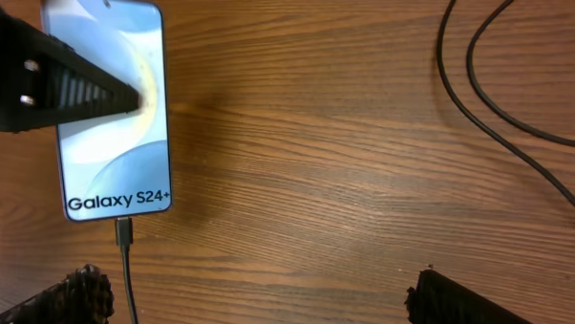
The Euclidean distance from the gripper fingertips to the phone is 0.175 m.
